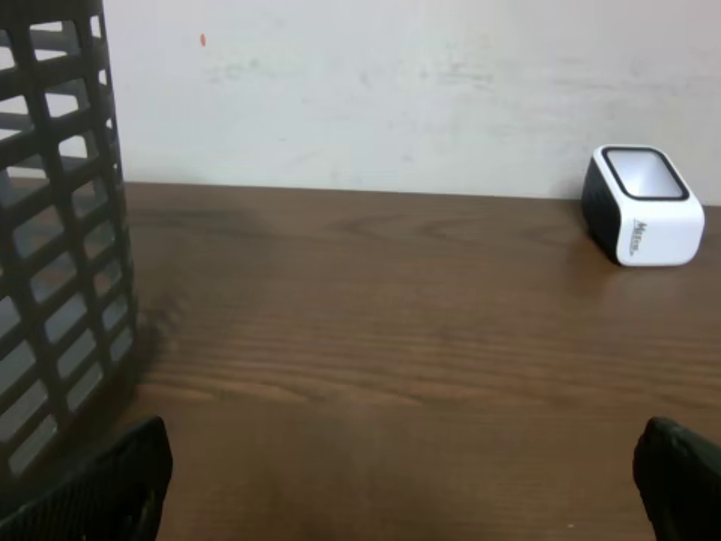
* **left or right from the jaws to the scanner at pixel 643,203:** Right
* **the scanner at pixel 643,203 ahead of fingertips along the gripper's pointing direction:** 36.4 cm
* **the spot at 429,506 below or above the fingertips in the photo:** Below
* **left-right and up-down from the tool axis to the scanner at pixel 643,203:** 22.5 cm right, 7.0 cm down
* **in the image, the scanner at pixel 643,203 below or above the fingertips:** Above
